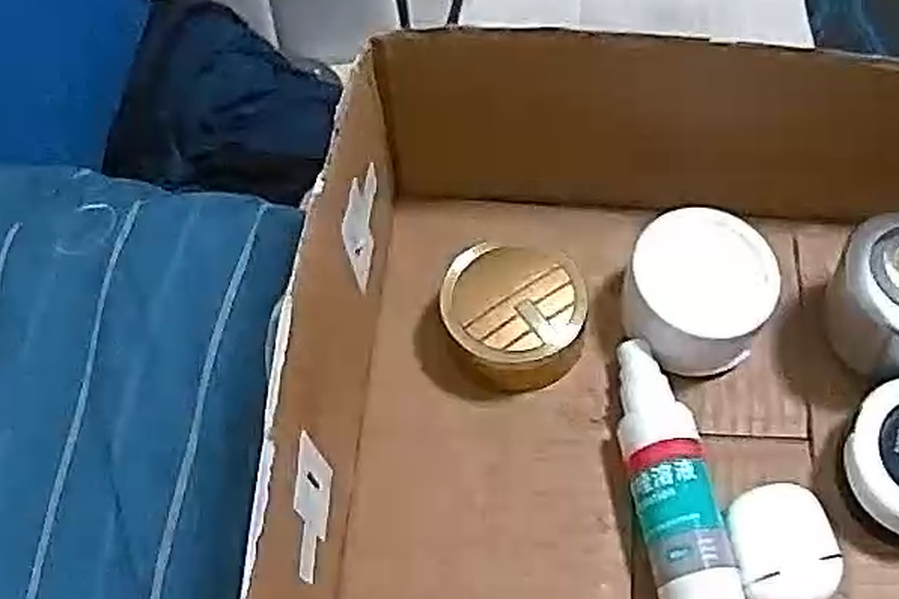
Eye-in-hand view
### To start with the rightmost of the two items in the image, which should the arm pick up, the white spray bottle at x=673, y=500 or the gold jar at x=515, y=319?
The white spray bottle.

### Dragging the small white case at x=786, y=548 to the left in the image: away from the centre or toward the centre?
Toward the centre.

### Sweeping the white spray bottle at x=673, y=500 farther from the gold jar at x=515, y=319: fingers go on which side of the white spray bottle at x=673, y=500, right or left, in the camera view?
Left.

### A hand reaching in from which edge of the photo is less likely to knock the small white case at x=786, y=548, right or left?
Left.

